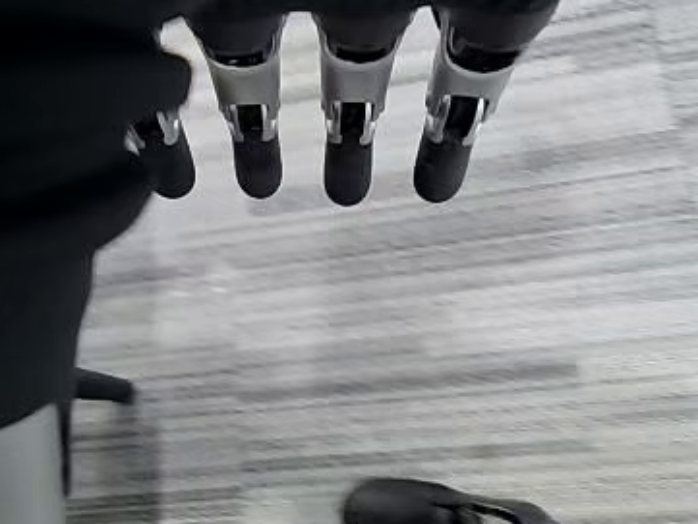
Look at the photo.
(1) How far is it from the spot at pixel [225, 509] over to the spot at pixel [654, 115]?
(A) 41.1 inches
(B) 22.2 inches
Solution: (B)
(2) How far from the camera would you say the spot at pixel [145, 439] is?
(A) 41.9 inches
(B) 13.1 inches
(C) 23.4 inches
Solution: (C)
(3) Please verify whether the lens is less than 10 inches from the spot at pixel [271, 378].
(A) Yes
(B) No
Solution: (B)
